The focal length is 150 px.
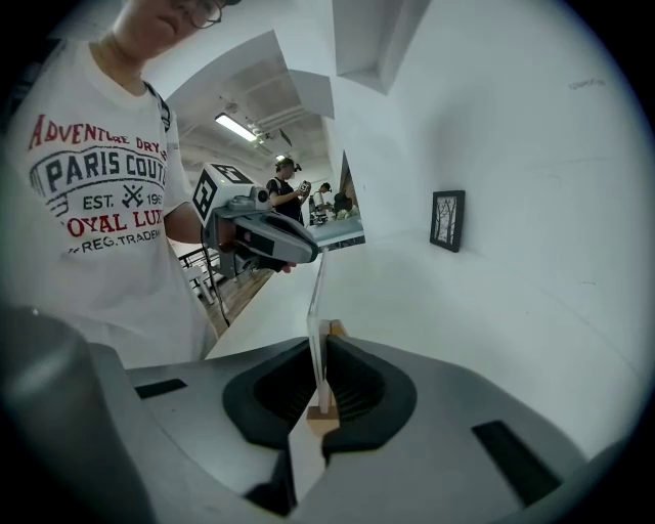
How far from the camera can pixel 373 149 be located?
510 mm

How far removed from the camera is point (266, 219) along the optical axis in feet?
0.679

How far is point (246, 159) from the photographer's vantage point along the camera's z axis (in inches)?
139.51

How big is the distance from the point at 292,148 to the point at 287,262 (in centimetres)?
487.3

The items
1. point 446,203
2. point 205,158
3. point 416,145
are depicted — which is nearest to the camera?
point 446,203

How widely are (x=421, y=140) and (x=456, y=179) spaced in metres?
0.185

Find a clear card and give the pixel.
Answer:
(315, 306)

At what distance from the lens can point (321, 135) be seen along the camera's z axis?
12.140ft

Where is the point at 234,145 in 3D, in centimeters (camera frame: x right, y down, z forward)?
(-230.5, -286.7, 307.2)

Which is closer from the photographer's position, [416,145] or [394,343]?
[394,343]

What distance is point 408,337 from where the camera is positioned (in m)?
0.193

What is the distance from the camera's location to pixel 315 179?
14.051 feet

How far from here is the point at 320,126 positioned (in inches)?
127.28

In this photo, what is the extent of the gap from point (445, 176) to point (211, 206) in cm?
51.2

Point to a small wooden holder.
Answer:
[323, 416]

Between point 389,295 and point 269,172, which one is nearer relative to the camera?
point 389,295

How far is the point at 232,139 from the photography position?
2744 millimetres

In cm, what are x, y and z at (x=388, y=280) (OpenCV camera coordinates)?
(14.0, 4.9, 33.4)

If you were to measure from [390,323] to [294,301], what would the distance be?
22.4cm
